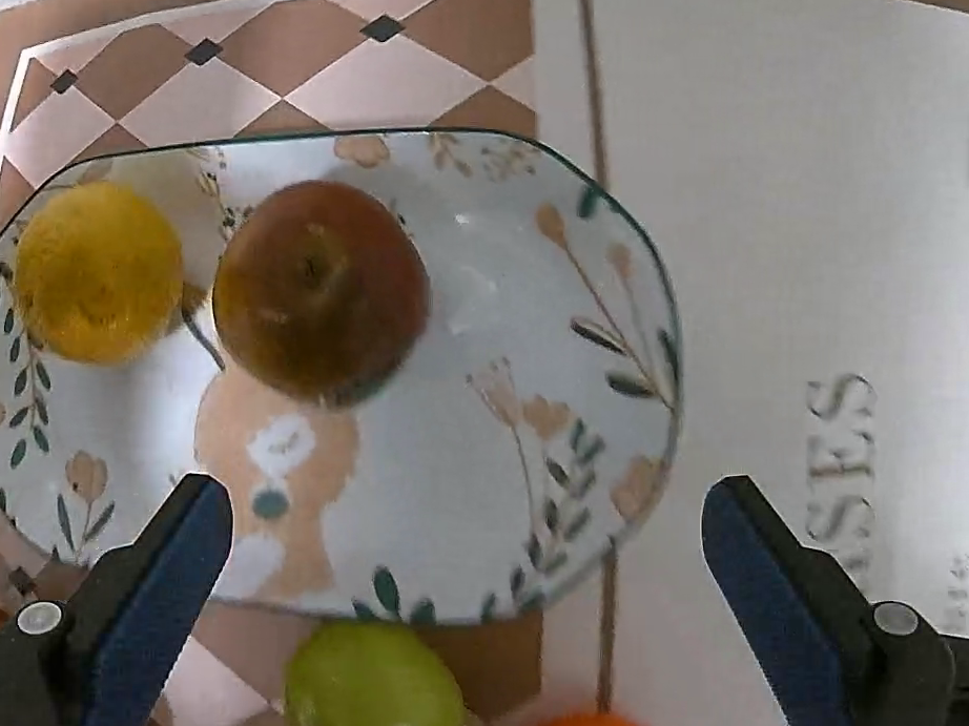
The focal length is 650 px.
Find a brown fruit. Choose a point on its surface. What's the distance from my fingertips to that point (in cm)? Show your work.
Where the fingertips would meet: pixel (469, 483), depth ≈ 12.9 cm
Brown fruit: pixel (320, 290), depth ≈ 17.0 cm
Forward = object depth - fingertip depth = 17.0 - 12.9 = 4.1 cm
Right of the fingertips ≈ -3.9 cm
Down from the fingertips ≈ -4.0 cm
Total distance = √(forward² + right² + down²) = √(4.1² + (-3.9)² + (-4.0)²) = 6.9 cm
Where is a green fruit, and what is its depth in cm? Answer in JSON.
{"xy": [372, 693], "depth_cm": 16.3}
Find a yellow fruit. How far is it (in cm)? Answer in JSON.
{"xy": [98, 267], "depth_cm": 17.8}
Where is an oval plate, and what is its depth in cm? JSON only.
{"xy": [466, 494], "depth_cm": 21.0}
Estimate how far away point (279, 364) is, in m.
0.176
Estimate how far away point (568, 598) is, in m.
0.208
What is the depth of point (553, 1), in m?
0.249
